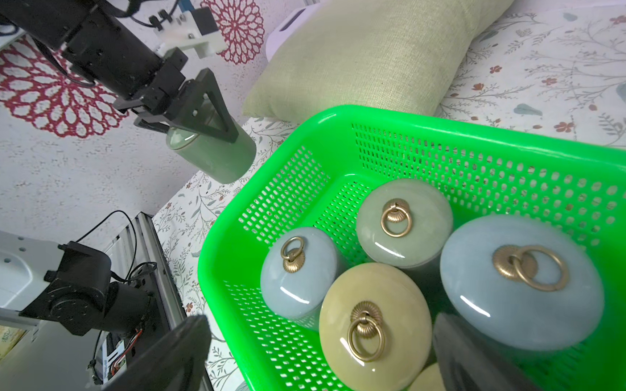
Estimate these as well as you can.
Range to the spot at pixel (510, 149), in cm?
18.8 cm.
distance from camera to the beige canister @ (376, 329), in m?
0.159 m.
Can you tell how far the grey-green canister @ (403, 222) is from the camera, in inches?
7.6 in.
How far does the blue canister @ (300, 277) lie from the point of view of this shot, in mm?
213 mm.
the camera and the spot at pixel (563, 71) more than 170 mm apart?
Yes.
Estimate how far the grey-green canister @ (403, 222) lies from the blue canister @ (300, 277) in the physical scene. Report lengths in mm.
97 mm.
